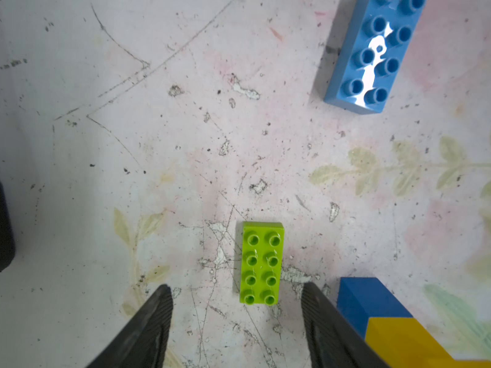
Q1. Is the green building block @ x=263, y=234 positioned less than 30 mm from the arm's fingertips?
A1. no

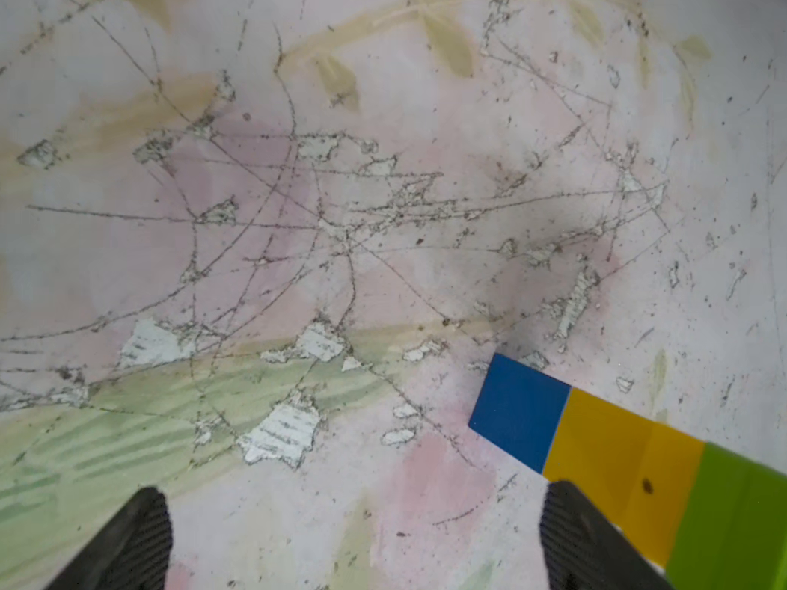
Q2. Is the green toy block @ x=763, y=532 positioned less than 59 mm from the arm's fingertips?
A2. no

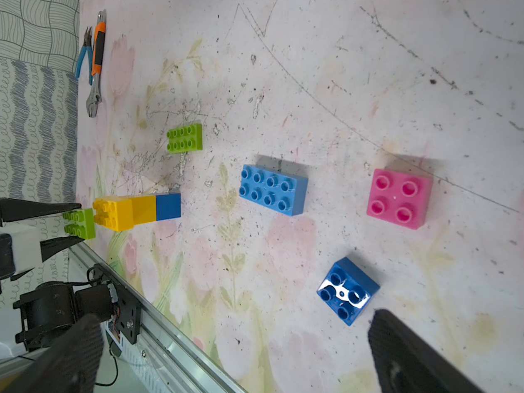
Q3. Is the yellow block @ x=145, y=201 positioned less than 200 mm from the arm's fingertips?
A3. no

